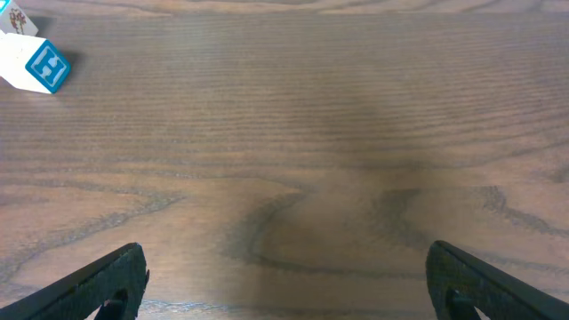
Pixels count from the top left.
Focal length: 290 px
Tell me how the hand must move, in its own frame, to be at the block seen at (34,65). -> left by 17.8 centimetres, then up by 4.7 centimetres, then forward by 14.0 centimetres
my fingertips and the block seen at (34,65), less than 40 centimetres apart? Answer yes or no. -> yes
